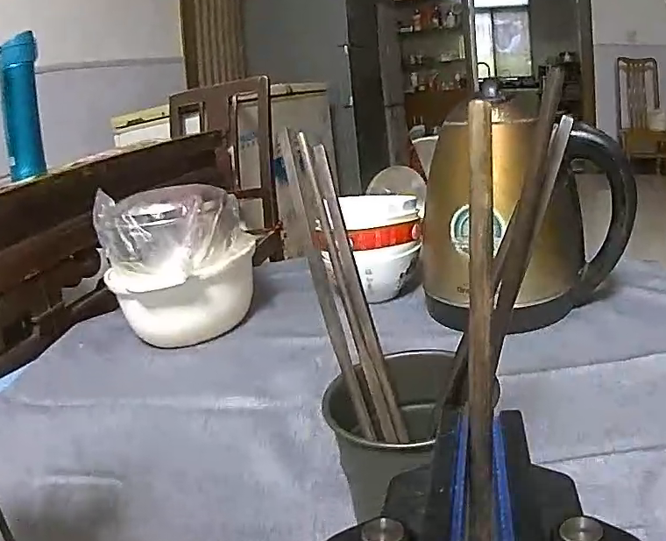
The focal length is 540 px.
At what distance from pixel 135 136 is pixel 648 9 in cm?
401.9

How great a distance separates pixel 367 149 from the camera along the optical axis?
122.42 inches

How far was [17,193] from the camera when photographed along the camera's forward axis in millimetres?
597

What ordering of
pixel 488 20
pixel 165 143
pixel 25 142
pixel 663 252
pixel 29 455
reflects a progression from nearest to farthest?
1. pixel 29 455
2. pixel 25 142
3. pixel 165 143
4. pixel 663 252
5. pixel 488 20

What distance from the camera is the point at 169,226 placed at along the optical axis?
52.8 centimetres

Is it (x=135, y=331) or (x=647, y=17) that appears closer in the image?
(x=135, y=331)

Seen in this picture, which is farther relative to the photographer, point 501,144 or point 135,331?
point 135,331

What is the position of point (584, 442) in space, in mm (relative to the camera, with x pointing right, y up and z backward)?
(161, -115, -313)

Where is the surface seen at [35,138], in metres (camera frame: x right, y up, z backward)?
(-0.474, 0.197, -0.729)

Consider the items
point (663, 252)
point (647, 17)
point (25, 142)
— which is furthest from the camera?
point (647, 17)

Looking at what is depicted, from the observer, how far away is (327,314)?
0.875ft

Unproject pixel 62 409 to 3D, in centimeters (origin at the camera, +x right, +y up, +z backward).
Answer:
(-27.5, -12.9, -47.4)

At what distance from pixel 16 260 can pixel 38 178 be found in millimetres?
111

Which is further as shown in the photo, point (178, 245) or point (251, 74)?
point (251, 74)

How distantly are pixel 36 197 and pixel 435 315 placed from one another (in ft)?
1.729

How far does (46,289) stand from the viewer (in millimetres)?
654

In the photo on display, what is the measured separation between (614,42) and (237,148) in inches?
141.62

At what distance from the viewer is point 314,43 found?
9.145 ft

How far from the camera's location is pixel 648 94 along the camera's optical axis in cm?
369.6

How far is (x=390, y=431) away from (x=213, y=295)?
0.342 m

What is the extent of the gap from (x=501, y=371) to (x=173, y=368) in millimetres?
320

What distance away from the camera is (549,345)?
44.6 cm

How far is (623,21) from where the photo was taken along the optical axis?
364.4 centimetres
